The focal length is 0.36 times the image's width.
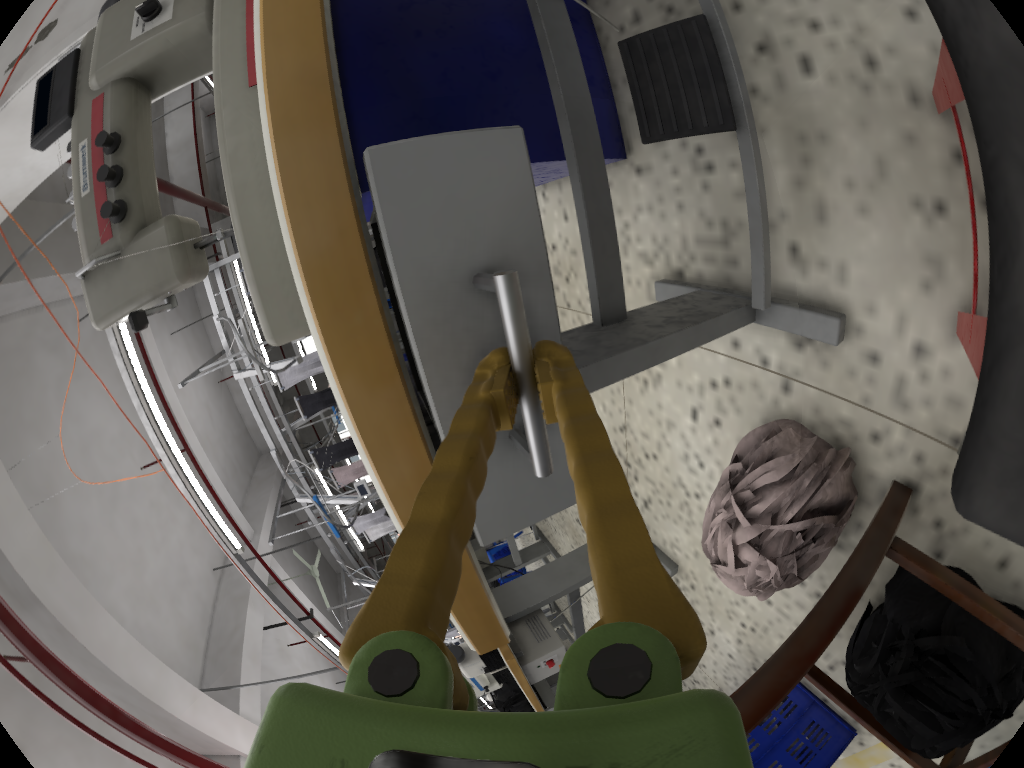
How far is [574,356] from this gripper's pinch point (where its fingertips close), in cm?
36.4

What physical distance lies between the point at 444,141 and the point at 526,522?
228 millimetres

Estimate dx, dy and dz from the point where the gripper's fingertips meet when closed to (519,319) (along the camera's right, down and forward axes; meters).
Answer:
(-0.004, -0.019, -0.028)

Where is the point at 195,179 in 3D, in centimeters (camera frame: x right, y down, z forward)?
(-576.5, -372.5, 422.5)

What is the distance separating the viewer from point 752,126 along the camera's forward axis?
0.43 meters

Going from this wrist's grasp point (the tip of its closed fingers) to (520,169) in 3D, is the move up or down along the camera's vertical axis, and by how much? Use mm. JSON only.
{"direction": "up", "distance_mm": 100}

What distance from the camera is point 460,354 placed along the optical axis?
0.18 meters

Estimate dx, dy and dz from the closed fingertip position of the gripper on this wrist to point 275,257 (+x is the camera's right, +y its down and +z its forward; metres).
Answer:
(-0.211, -0.103, 0.088)

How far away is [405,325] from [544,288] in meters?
0.07

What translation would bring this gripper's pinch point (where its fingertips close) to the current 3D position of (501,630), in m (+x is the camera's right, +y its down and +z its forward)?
(-0.016, 0.220, 0.098)

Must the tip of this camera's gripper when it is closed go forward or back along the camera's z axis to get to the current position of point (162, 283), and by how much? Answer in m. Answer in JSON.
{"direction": "forward", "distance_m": 0.089}

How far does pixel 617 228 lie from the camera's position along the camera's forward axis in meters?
0.99

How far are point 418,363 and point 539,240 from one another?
0.285ft

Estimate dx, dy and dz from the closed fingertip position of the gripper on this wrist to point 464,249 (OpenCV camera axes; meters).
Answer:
(-0.029, -0.057, -0.008)

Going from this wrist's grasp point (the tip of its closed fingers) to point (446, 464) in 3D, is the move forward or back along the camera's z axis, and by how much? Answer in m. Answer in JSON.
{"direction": "back", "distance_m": 0.070}

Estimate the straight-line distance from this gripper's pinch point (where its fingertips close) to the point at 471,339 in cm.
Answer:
3.2

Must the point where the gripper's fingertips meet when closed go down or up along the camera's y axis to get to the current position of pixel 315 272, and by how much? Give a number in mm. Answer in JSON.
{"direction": "up", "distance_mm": 43}

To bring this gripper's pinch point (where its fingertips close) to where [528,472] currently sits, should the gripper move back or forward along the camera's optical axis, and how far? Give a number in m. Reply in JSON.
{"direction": "forward", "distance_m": 0.049}

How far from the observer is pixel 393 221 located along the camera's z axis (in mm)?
148

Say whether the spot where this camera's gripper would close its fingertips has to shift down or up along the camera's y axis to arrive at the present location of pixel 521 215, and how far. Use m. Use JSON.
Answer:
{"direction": "up", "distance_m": 0.077}
